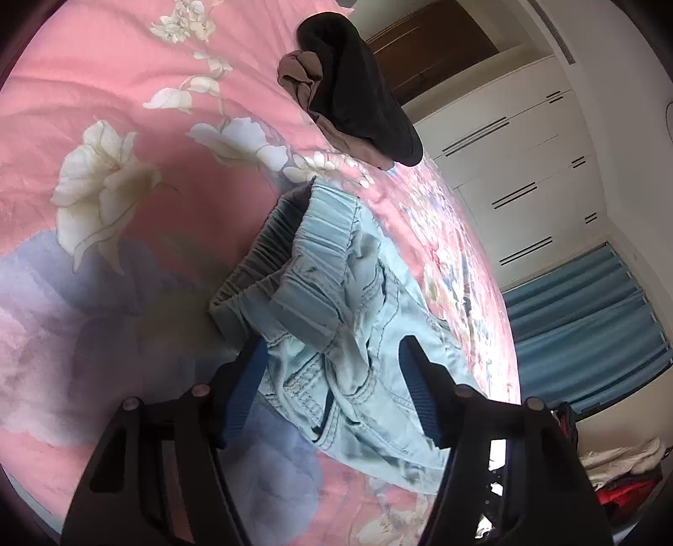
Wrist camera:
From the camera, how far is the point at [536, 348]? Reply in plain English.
Around 6.4 feet.

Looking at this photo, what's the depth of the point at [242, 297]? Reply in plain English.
About 0.4 feet.

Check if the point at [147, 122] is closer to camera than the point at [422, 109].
Yes.

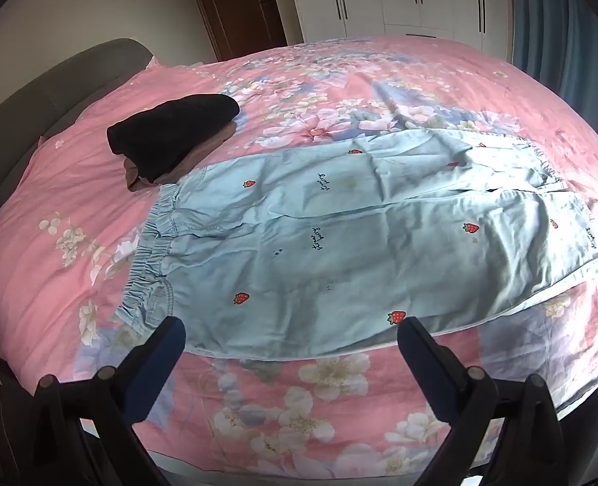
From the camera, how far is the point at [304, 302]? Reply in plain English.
Around 0.8 feet.

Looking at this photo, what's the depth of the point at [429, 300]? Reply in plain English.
About 0.7 feet.

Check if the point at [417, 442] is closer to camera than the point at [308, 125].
Yes.

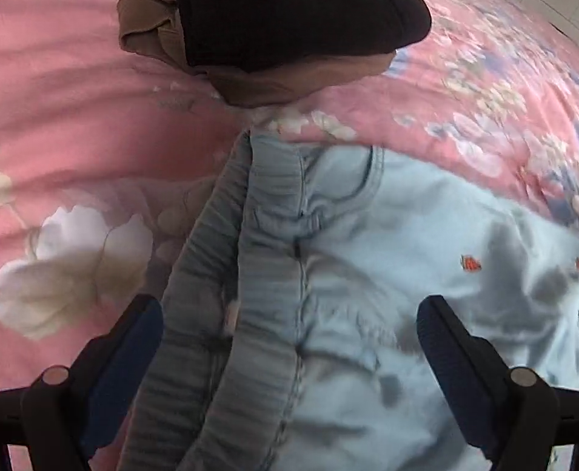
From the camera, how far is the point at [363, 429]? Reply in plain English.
Around 0.5 feet.

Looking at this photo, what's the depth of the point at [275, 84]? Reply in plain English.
About 0.9 feet.

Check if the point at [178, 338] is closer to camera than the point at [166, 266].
Yes.

